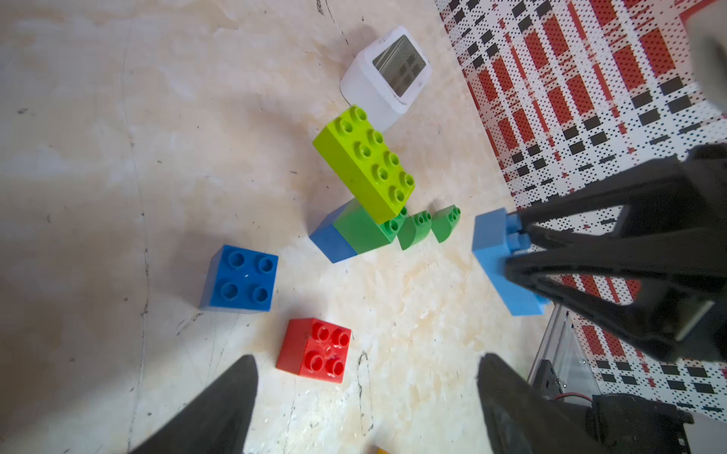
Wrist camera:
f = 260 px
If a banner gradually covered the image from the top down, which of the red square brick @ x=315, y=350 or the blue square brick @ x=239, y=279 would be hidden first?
the blue square brick
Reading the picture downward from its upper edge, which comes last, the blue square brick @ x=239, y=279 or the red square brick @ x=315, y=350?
the red square brick
